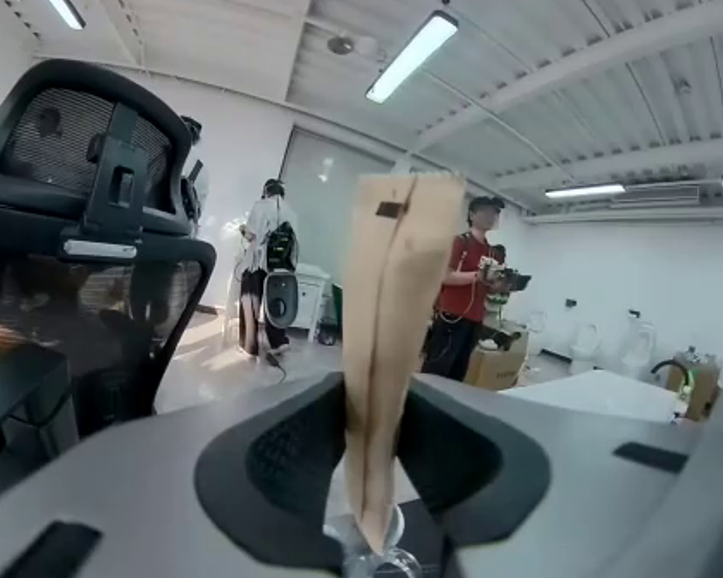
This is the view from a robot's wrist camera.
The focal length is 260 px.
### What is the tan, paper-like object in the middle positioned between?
The two dark gripper jaws

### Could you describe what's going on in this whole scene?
A gripper holds up a tan, paper-like object in a bright white room with strip lights on the ceiling. Behind it, people are standing around, including one in a red shirt holding some equipment. A black mesh office chair fills the left side, and there are cardboard boxes and toilets farther back.

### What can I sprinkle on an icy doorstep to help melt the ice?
Salt

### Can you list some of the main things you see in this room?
Office chair, people, cardboard boxes, toilets, ceiling lights

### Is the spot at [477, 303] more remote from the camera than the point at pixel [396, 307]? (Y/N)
Y.

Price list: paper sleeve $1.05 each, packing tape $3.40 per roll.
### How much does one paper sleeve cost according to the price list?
One paper sleeve costs $1.05.

